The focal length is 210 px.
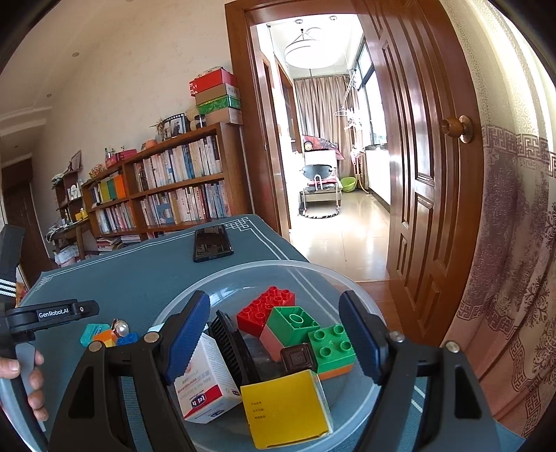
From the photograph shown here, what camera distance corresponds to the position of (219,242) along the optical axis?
1.414ft

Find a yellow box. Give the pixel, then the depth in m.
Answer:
(285, 407), 0.090 m

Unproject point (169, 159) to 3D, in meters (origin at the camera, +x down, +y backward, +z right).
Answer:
(-0.476, -1.128, -0.638)

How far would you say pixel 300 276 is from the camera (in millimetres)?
240

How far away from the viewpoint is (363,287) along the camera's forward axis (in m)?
1.331

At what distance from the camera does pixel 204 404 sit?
0.111 m

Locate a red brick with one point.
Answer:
(266,309)

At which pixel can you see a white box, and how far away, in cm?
[205,379], 12.8 cm

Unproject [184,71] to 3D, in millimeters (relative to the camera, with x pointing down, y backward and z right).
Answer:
(-1109, -1006, -599)

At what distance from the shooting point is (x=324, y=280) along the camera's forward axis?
22.5 centimetres

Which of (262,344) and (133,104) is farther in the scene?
(133,104)

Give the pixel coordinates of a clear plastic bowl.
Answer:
[278, 268]

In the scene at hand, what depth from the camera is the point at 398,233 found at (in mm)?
1064

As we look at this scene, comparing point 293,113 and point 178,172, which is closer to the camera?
point 178,172

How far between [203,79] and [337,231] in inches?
79.90

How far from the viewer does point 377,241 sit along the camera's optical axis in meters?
1.994

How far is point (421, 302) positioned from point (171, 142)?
1.472 metres

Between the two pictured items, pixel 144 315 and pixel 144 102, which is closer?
pixel 144 315

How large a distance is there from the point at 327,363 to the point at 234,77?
1.326 metres

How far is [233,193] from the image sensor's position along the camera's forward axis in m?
1.049

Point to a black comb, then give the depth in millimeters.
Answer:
(233, 351), 165 millimeters

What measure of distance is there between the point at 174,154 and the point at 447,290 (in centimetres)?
145.2
